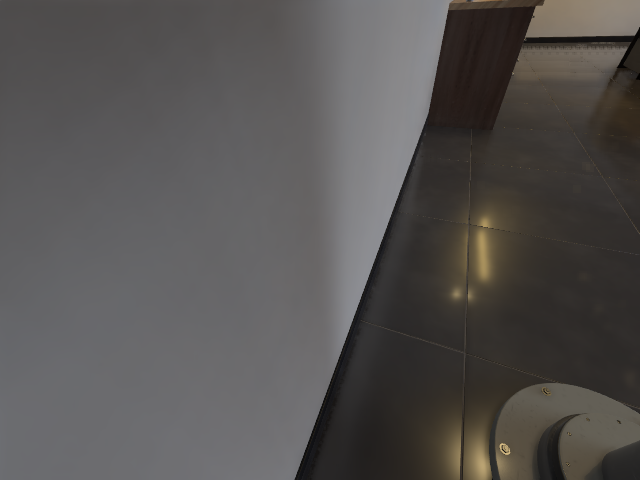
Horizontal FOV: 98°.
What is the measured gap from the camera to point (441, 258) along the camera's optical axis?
4.538 ft

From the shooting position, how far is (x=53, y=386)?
0.469ft

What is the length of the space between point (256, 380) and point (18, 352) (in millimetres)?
282

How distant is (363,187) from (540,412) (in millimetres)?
857

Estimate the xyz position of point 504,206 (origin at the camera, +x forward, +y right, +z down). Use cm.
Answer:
(167.2, 111.1, -20.2)

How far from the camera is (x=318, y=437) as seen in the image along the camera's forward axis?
0.818m

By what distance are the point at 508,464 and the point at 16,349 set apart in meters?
1.050

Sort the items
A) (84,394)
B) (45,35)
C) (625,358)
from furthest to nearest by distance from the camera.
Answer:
(625,358) → (84,394) → (45,35)

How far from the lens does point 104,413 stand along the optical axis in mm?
173

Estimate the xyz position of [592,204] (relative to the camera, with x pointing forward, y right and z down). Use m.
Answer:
(1.638, 1.607, -0.209)

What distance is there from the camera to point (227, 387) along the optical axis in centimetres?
30.3

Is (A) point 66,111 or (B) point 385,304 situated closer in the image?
(A) point 66,111

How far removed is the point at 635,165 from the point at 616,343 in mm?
1703

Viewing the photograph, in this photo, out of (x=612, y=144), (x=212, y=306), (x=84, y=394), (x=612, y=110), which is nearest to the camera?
(x=84, y=394)

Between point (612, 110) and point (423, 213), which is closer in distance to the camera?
point (423, 213)

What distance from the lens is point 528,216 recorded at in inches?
62.58

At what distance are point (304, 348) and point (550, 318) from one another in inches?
43.66

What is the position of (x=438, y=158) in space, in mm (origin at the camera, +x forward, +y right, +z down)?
(2183, 931, -640)

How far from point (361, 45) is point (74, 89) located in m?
0.469

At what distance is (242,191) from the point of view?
0.254 m

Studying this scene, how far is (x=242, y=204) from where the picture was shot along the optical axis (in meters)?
0.258

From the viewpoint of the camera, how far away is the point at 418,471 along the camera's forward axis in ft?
2.560

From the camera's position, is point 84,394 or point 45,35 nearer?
point 45,35
